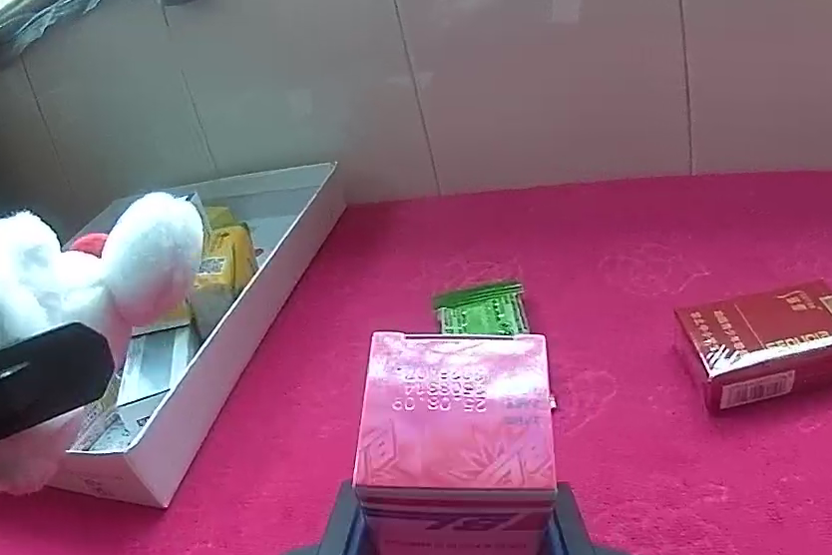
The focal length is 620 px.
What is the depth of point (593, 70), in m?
0.40
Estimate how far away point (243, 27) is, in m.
0.42
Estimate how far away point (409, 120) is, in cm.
44.7
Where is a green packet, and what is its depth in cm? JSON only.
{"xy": [488, 307], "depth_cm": 32.3}
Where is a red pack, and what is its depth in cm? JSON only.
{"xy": [787, 339], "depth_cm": 23.8}
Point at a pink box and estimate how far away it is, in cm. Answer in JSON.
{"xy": [454, 474], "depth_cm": 9.7}
